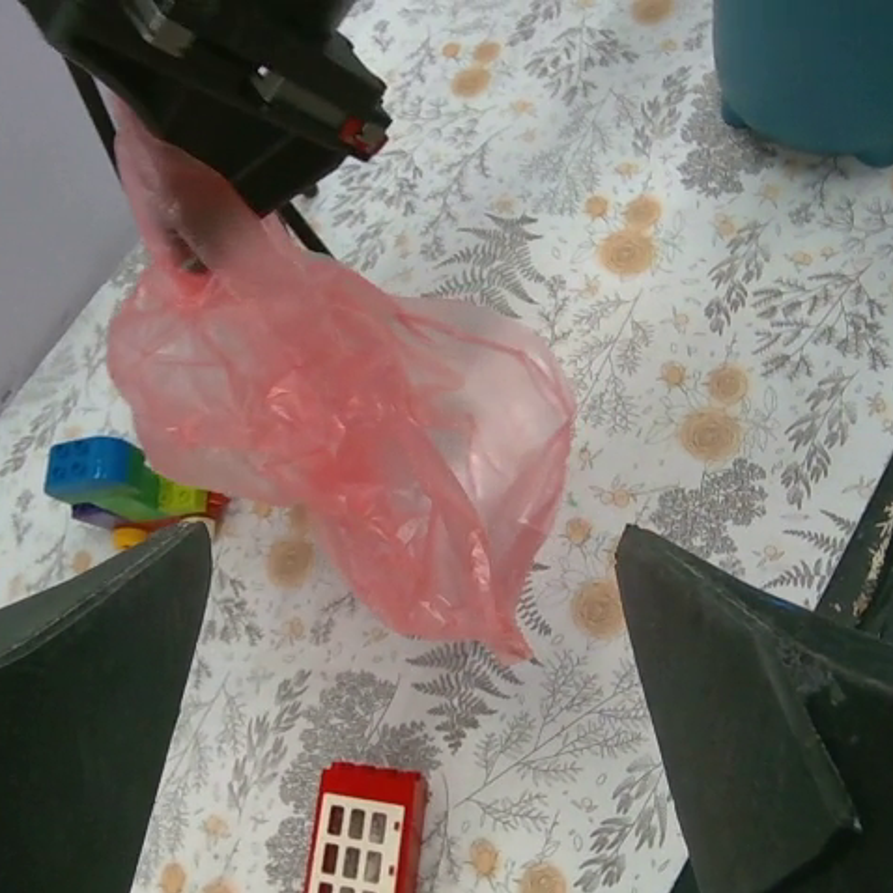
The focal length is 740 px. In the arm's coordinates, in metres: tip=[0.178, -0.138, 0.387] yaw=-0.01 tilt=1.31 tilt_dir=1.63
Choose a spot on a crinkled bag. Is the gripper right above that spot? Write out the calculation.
Crinkled bag: pixel (279, 382)
Spot straight below the gripper: (565, 712)
Error right in the picture ≈ -0.070 m
Error up in the picture ≈ 0.085 m
Picture right, in the arm's axes = (cos(yaw), sin(yaw)) = (cos(-0.01), sin(-0.01)) = (1.000, -0.010)
Picture up, in the arm's axes = (-sin(yaw), cos(yaw)) = (0.010, 1.000)
Move = error right × picture right + error up × picture up = -0.070 × (1.000, -0.010) + 0.085 × (0.010, 1.000) = (-0.069, 0.086) m
Target = tip + move = (0.178, -0.138) + (-0.069, 0.086) = (0.109, -0.052) m
Distance to move = √((-0.069)² + 0.086²) = 0.110 m
Lined up (within 0.02 m)? 0.110 ≥ 0.02, so no
